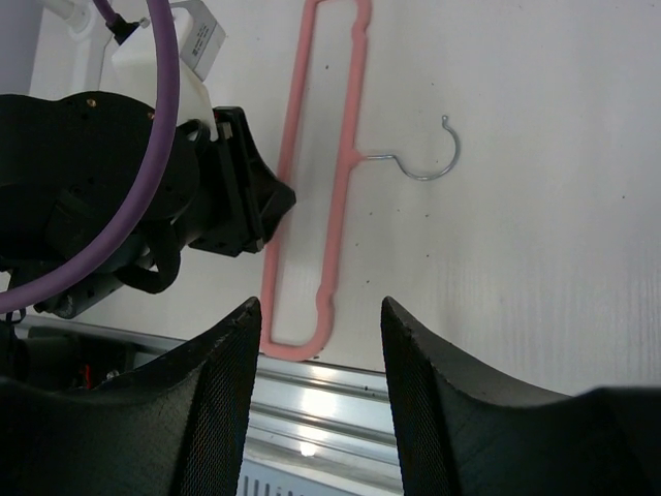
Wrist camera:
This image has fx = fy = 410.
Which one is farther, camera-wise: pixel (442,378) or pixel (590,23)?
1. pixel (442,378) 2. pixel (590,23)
2
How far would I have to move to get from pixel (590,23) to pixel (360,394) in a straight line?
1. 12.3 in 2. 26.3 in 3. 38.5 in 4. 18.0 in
1
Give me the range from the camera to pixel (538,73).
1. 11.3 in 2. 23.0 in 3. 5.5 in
1
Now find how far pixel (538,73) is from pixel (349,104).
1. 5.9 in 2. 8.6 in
1
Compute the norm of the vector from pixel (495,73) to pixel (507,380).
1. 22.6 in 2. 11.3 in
2
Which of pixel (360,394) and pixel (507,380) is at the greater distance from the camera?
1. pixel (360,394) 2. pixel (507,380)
1
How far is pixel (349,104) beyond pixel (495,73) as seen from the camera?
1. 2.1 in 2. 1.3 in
1
